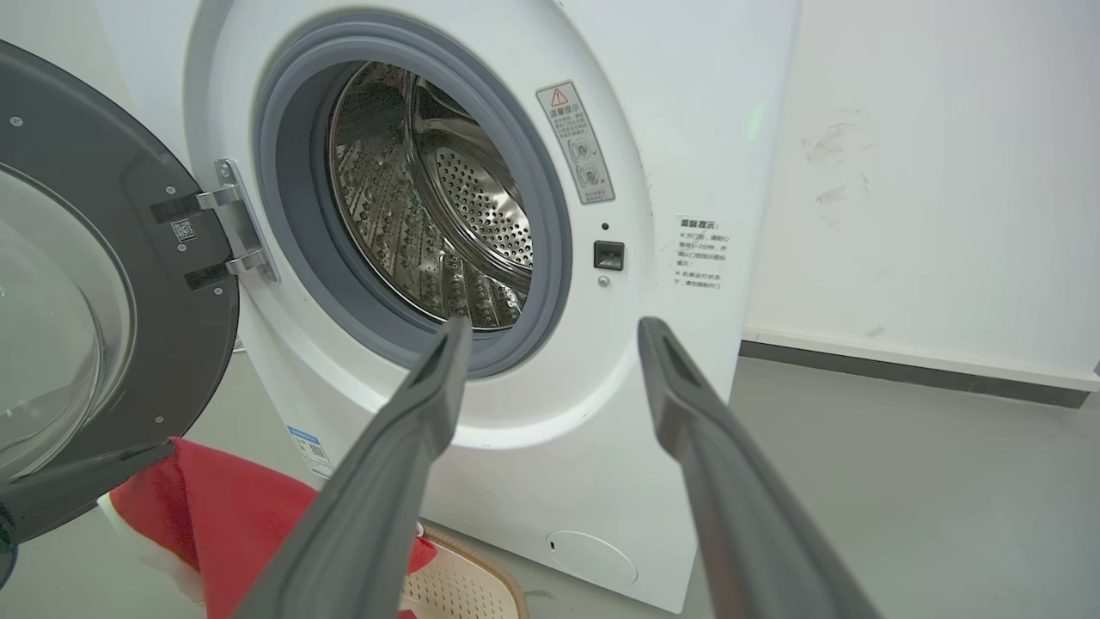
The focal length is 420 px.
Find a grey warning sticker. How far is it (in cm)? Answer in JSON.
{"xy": [559, 97], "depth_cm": 27.8}
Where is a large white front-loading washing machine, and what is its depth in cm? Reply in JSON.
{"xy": [486, 162], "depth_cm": 75.2}
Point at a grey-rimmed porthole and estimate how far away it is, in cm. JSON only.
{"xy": [414, 200], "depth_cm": 79.5}
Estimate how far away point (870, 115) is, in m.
0.674
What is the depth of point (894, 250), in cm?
74.6
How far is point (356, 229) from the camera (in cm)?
55.5
